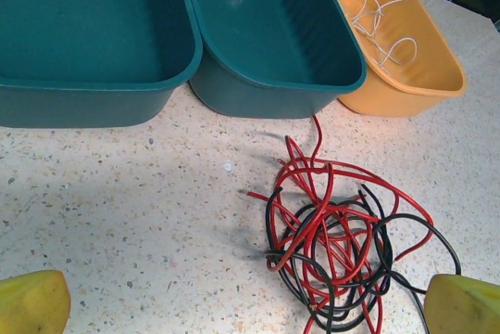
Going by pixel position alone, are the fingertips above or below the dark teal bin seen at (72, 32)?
below
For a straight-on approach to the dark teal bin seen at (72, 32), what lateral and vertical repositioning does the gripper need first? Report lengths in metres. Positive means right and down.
[-0.139, -0.033]
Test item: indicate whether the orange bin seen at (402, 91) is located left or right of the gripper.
right
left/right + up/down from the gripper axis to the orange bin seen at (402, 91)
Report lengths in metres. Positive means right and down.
[0.149, 0.025]
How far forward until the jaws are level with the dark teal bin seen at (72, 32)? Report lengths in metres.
0.229
